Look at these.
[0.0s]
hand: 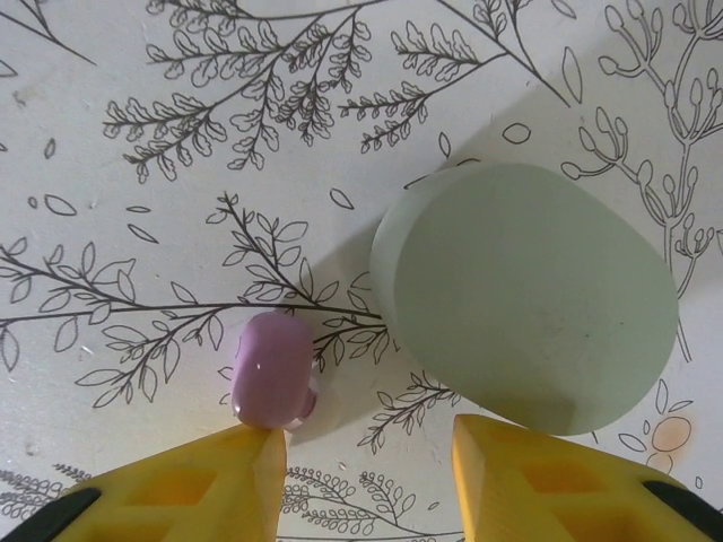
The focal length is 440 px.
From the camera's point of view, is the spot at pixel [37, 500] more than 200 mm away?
No
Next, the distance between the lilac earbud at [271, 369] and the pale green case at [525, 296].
Roughly 47 mm
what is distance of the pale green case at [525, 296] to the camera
Roughly 71 mm
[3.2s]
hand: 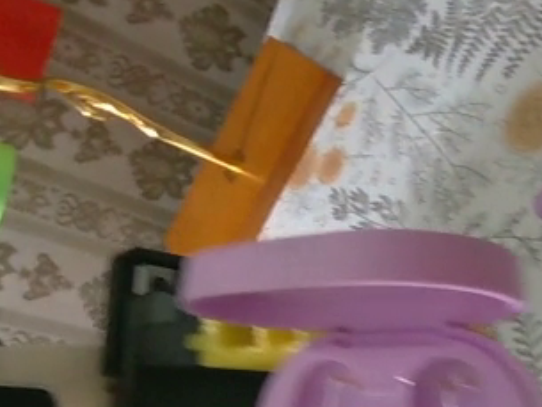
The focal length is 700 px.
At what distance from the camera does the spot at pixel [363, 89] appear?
Roughly 509 mm
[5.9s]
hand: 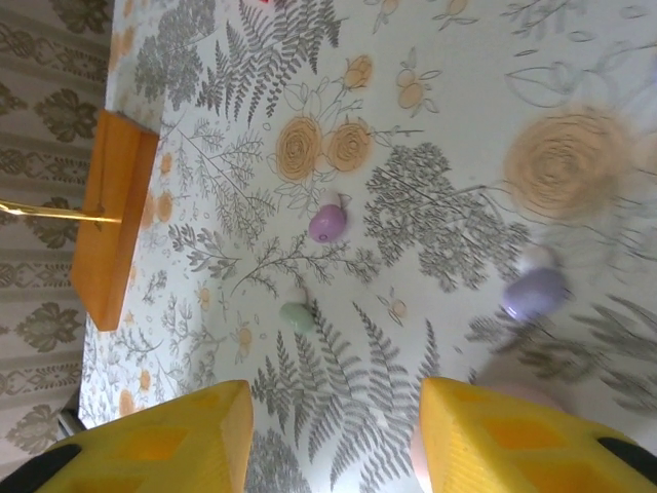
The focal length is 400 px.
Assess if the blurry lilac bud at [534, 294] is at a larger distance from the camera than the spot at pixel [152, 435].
Yes
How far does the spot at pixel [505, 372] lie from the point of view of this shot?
Roughly 159 mm
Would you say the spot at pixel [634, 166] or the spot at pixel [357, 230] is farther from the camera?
The spot at pixel [357, 230]
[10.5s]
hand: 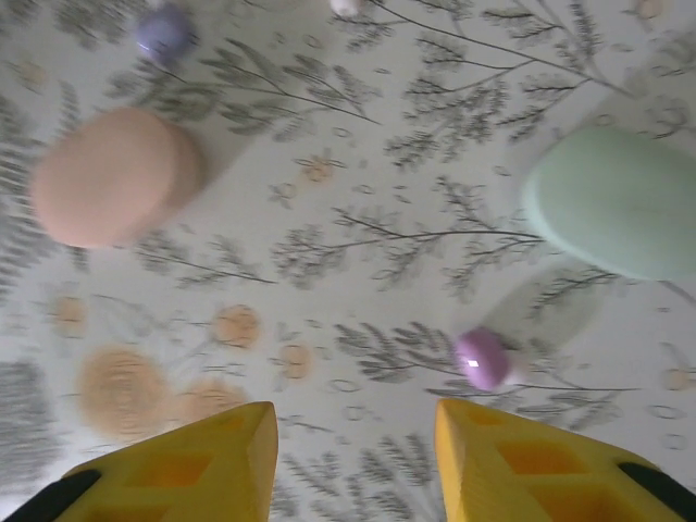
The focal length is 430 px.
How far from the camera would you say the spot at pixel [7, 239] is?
Roughly 180 mm
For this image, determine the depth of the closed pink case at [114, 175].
Roughly 145 mm
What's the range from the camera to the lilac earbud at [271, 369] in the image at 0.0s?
Roughly 83 mm
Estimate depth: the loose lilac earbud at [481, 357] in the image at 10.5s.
Roughly 149 mm
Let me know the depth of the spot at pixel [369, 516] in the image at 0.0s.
Roughly 105 mm
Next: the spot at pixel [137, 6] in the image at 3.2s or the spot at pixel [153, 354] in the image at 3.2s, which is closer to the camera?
The spot at pixel [153, 354] in the image at 3.2s
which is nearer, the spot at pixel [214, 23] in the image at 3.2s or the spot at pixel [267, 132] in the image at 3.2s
The spot at pixel [267, 132] in the image at 3.2s
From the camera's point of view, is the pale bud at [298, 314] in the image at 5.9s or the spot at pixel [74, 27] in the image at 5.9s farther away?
The spot at pixel [74, 27] in the image at 5.9s
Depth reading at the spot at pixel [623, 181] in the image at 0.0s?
Roughly 101 mm
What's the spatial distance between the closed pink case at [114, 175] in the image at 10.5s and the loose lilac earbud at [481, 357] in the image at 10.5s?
Roughly 142 mm
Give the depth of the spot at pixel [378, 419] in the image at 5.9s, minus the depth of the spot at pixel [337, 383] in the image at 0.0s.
102 mm
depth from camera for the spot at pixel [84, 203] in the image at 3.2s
Roughly 704 mm
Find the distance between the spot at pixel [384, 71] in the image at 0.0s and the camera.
Roughly 84 mm
